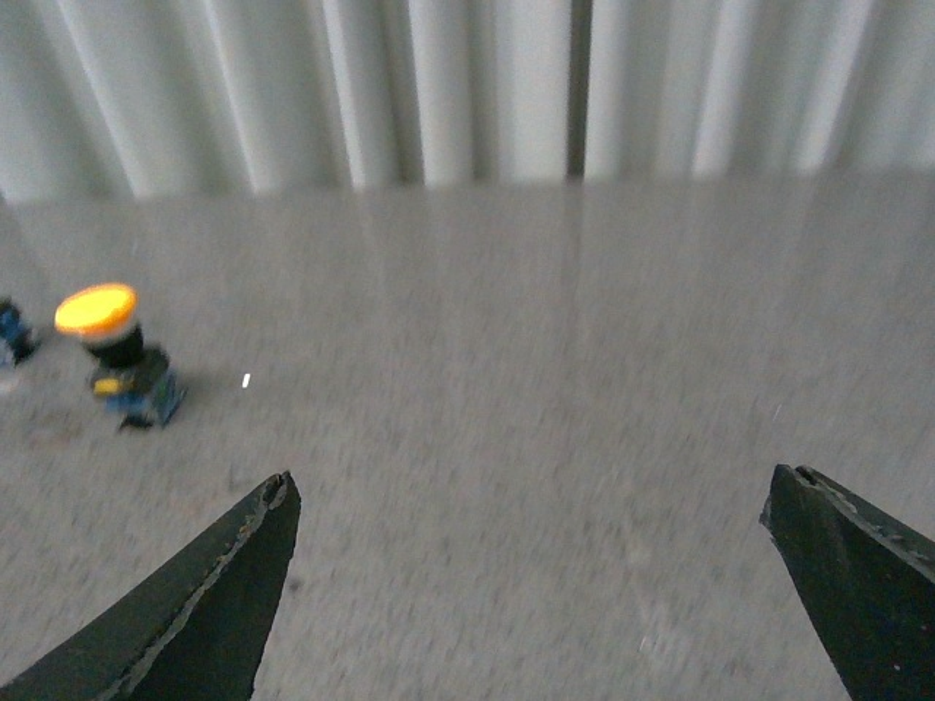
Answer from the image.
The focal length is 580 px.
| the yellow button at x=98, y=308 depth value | 290 mm |
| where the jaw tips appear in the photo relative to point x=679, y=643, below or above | above |
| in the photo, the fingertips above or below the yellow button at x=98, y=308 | below |
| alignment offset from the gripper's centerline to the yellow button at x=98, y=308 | left: 194 mm; down: 54 mm |
